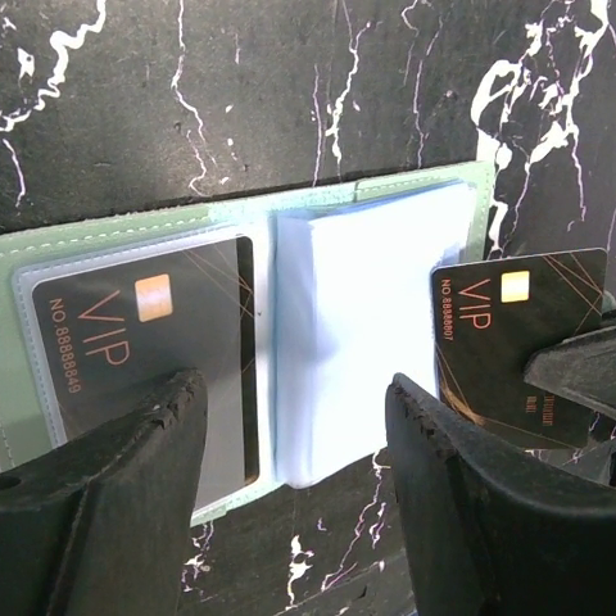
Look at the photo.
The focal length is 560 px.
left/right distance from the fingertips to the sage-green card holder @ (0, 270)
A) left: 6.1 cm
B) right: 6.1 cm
A) left: 6.1 cm
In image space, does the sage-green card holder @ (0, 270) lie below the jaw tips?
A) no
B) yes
A) no
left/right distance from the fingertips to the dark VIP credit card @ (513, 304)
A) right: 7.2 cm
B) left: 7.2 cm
A) right: 7.2 cm
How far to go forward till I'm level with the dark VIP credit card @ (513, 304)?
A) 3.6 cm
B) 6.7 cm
A) 3.6 cm
